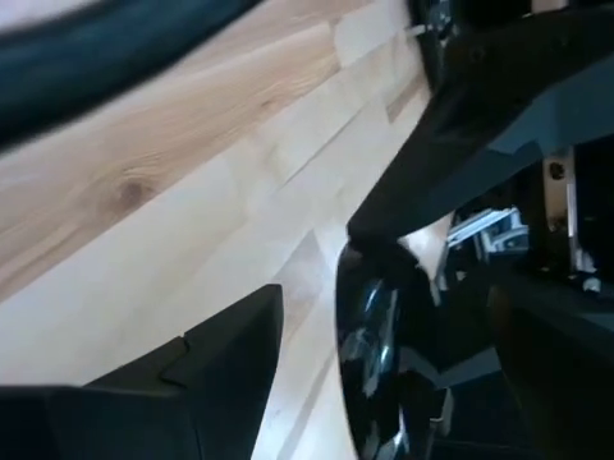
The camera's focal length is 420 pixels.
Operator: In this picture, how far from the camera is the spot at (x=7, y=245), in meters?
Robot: approximately 0.158 m
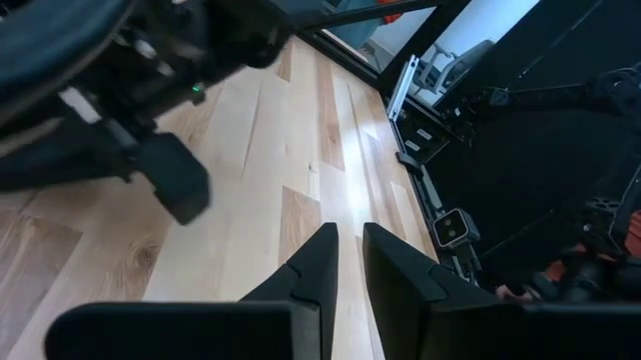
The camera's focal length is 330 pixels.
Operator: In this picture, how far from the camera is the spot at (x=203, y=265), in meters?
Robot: approximately 0.225 m
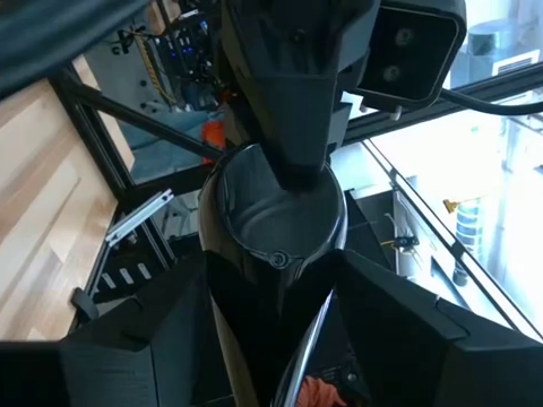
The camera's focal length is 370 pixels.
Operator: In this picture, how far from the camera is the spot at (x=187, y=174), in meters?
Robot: approximately 0.690 m
